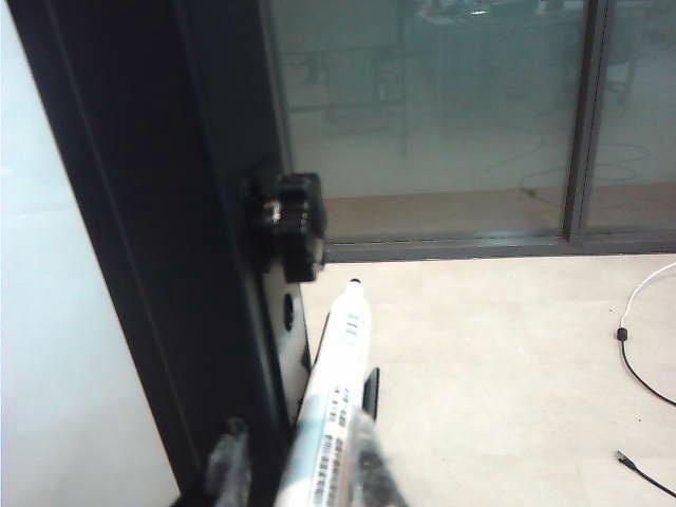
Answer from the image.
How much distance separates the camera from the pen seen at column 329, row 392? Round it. 0.11m.
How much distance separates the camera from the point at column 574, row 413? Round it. 1.18m.
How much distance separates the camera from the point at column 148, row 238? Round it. 0.08m.
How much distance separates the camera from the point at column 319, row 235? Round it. 0.09m.
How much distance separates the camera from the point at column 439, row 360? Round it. 1.39m.
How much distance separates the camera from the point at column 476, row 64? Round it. 1.62m.
